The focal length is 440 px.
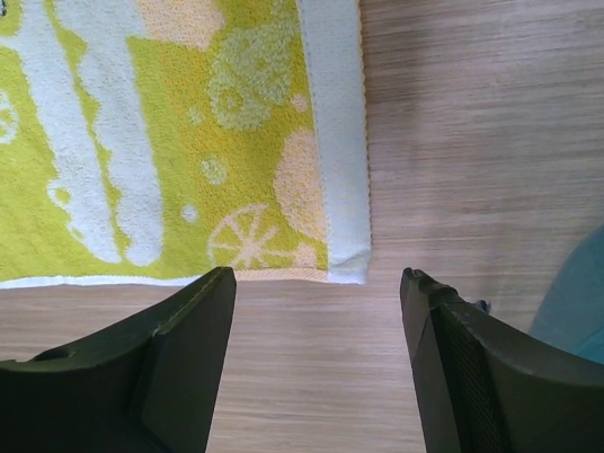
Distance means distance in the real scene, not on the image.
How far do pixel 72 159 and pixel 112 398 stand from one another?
0.540 ft

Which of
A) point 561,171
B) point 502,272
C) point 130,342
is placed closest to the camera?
point 130,342

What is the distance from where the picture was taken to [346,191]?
7.25 inches

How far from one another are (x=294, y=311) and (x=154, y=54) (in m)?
0.138

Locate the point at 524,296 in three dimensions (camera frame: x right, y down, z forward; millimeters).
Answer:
(104, 33, 201)

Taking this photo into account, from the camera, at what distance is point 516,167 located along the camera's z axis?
16.6 centimetres

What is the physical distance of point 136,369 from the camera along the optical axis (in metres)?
0.075

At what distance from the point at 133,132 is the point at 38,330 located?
172 mm

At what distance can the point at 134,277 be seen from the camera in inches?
9.22

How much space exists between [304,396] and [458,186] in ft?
0.559

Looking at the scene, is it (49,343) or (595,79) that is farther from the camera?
(49,343)

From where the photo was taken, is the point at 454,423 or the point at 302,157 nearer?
the point at 454,423

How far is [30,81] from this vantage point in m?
0.183

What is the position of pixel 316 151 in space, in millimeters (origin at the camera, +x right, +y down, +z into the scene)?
(6, -30, 176)

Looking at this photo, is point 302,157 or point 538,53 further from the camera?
point 302,157

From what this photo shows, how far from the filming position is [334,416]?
0.934ft

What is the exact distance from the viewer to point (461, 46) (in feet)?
0.478

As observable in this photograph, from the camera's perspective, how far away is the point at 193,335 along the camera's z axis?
0.344 ft

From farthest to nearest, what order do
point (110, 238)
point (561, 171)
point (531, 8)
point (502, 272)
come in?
point (110, 238) > point (502, 272) > point (561, 171) > point (531, 8)

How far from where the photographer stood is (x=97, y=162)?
201mm

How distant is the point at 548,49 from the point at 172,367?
14.8 centimetres

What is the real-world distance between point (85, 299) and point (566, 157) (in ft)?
0.834

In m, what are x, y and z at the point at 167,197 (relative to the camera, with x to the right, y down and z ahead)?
(-0.061, -0.013, 0.204)
